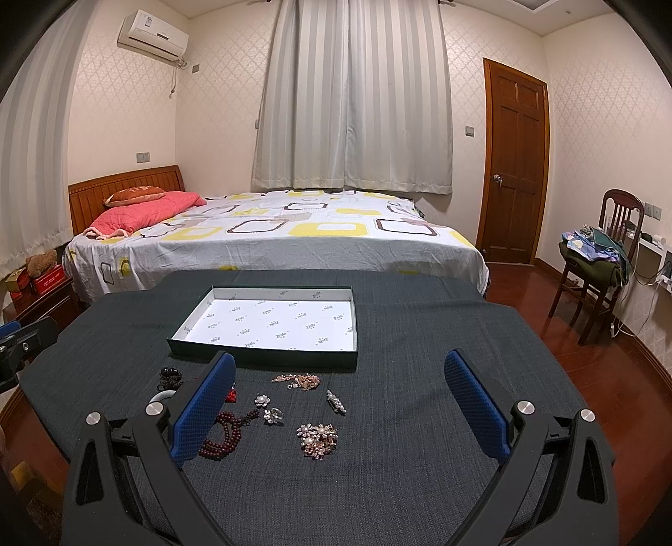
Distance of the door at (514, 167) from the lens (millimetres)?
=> ~1814 mm
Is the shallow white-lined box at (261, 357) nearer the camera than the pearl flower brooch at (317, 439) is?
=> no
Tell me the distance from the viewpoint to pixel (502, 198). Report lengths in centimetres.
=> ~195.6 cm
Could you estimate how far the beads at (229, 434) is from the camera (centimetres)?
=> ~25.4 cm
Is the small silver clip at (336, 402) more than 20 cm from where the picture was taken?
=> yes
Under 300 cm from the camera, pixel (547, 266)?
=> yes
